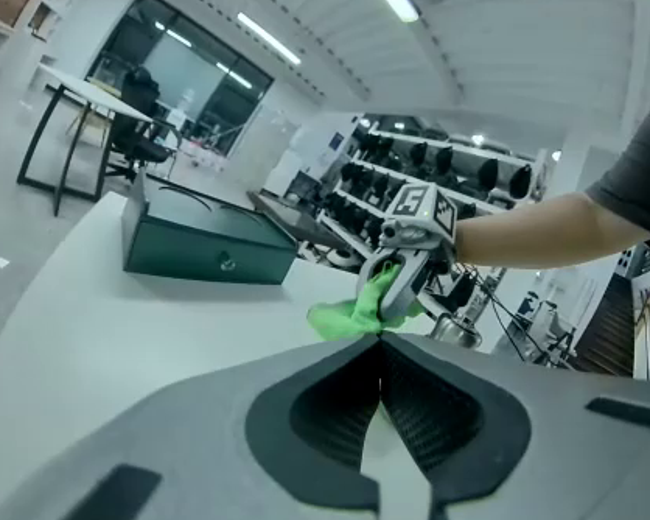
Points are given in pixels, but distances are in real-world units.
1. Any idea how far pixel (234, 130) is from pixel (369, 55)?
about 10.7 feet
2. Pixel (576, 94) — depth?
about 3.2 feet
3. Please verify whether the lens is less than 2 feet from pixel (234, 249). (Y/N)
Y
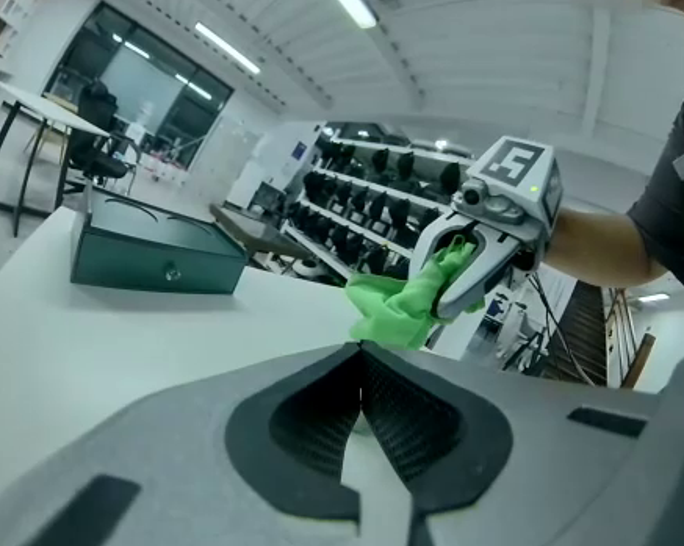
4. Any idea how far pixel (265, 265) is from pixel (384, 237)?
about 4.8 feet
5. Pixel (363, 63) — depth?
about 6.9 feet
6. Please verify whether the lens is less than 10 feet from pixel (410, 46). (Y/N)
Y
